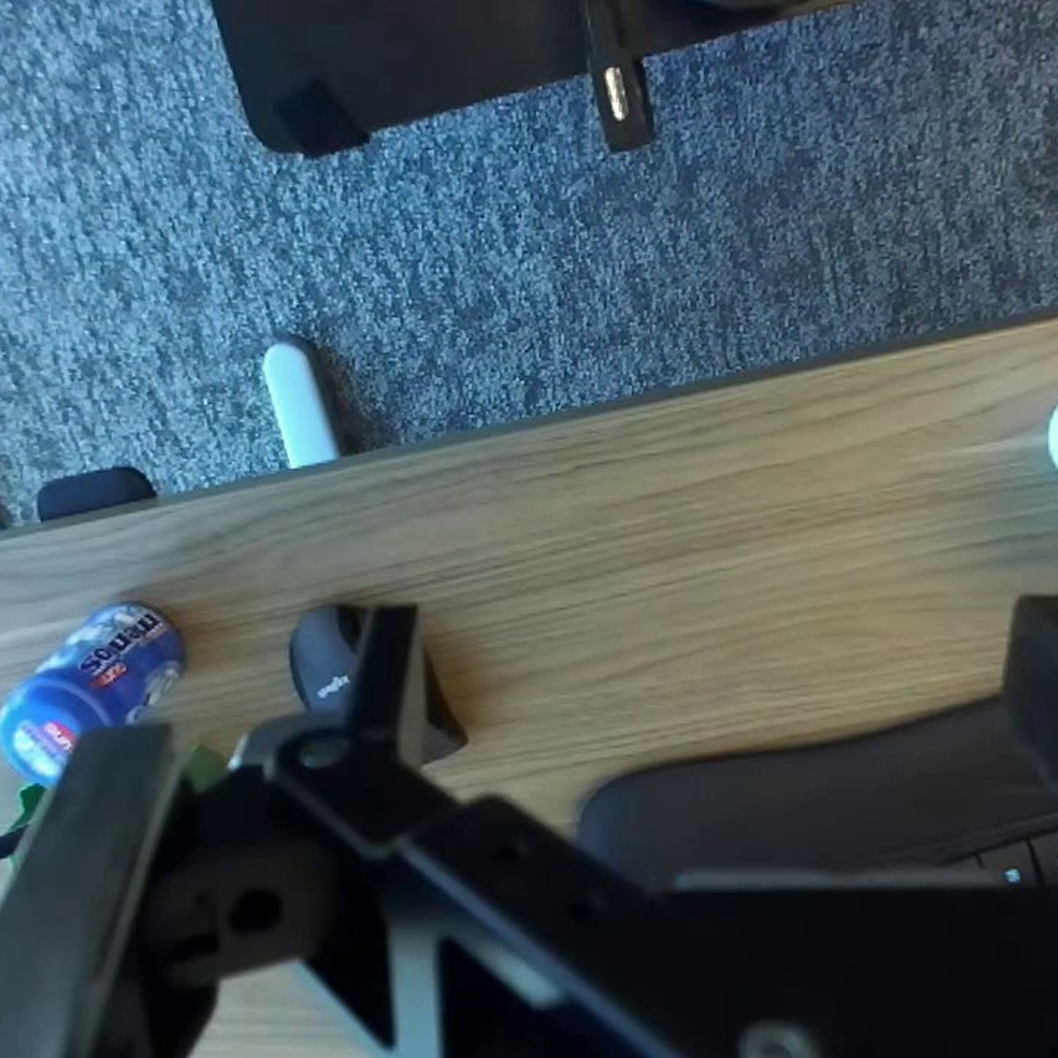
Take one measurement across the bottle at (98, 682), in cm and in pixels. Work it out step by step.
True span ≈ 10.3 cm
Endpoints: (13, 766), (165, 618)
Apparent span = √((165 − 13)² + (766 − 618)²) = 212 px
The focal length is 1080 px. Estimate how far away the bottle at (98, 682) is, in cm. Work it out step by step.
Distance = focal length × true span / apparent span = 1080 × 10.3 / 212 = 52.5 cm
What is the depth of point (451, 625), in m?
0.563
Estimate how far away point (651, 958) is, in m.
0.078
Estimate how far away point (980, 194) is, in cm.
111.1
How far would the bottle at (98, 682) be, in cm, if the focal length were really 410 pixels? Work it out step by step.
Distance = focal length × true span / apparent span = 410 × 10.3 / 212 = 19.9 cm
